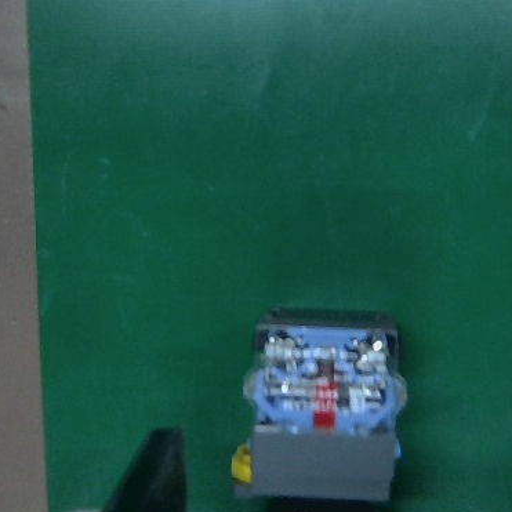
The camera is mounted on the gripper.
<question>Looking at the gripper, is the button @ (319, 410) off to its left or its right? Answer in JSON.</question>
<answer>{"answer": "left"}</answer>
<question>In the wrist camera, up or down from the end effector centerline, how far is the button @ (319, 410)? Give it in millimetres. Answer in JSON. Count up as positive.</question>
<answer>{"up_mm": 16}</answer>
